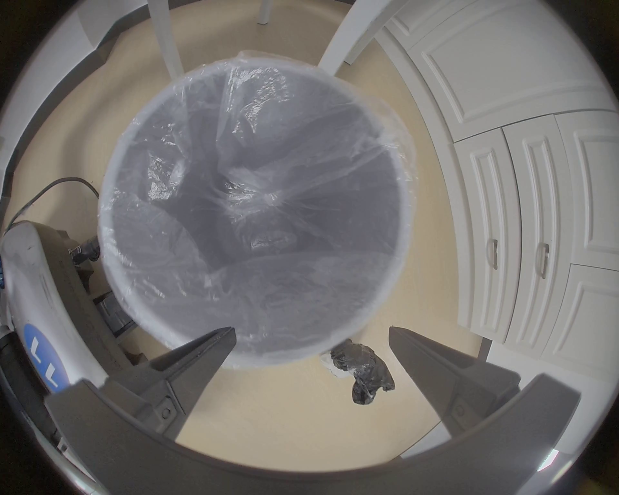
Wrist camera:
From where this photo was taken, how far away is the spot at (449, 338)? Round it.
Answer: approximately 24 inches
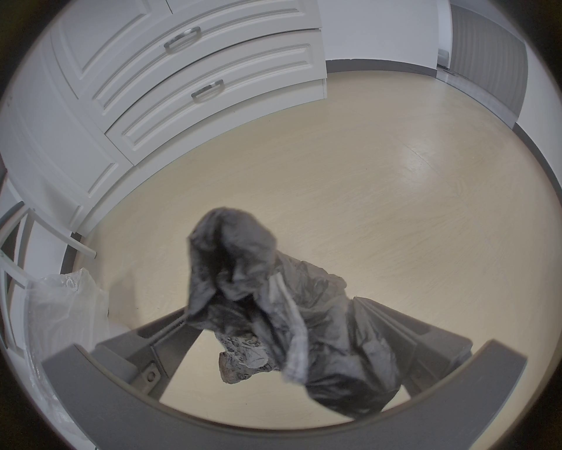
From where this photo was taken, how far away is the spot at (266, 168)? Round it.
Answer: approximately 13 inches
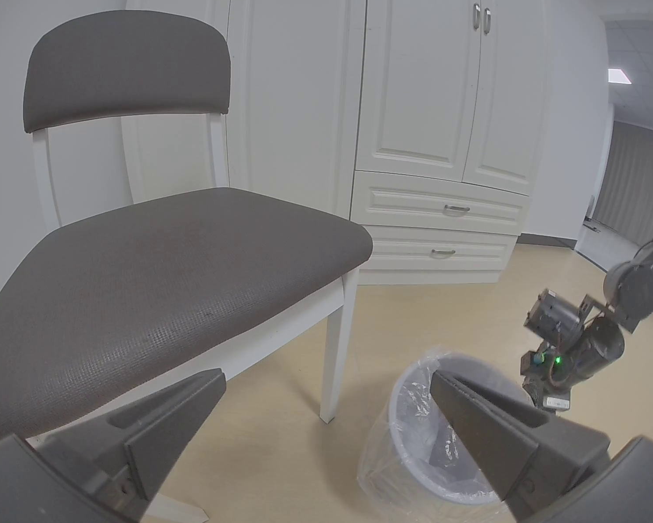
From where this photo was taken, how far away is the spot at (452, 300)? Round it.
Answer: approximately 34 inches
